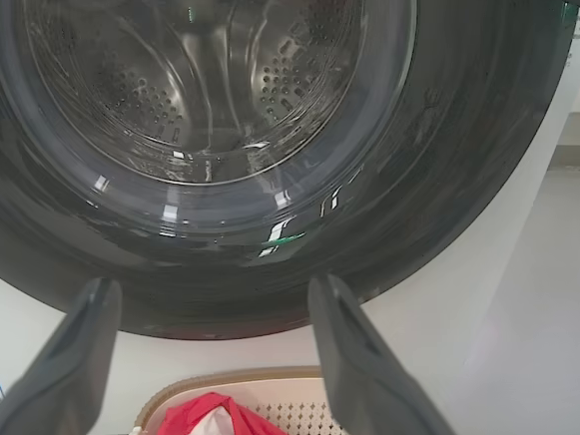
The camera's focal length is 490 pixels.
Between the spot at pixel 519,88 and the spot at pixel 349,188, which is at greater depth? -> spot at pixel 349,188
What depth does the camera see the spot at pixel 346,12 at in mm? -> 351
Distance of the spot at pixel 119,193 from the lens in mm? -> 406
